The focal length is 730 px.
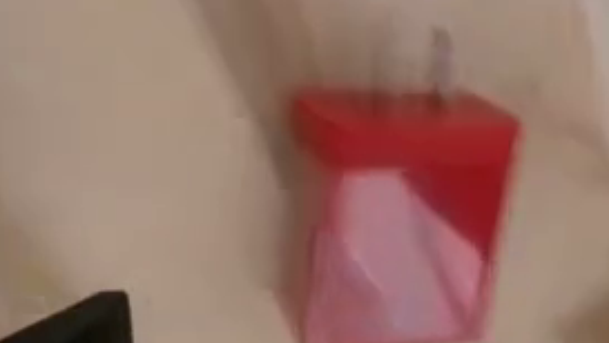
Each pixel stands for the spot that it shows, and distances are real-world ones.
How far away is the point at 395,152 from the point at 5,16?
8.0 centimetres

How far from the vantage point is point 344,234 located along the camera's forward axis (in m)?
0.152

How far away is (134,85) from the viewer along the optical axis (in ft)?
0.504

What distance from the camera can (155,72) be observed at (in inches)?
6.06

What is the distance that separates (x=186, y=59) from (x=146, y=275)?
0.052m

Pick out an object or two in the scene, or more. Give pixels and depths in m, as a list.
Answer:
- red plug block (395, 232): 0.155 m

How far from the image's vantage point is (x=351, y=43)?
0.165 metres

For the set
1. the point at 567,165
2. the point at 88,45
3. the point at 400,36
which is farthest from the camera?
the point at 567,165

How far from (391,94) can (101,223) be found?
0.073m

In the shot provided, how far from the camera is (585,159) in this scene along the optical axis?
0.655ft

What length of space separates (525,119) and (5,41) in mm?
125

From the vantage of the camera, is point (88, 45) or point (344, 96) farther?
point (344, 96)

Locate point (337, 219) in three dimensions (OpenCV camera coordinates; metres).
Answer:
(0.007, 0.010, 0.150)

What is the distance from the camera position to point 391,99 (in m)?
0.174

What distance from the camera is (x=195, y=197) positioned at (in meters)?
0.167

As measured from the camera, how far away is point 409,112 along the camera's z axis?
0.536ft

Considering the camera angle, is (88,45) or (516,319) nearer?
(88,45)

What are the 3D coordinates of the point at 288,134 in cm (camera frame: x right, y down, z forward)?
(-0.3, -0.8, 16.8)
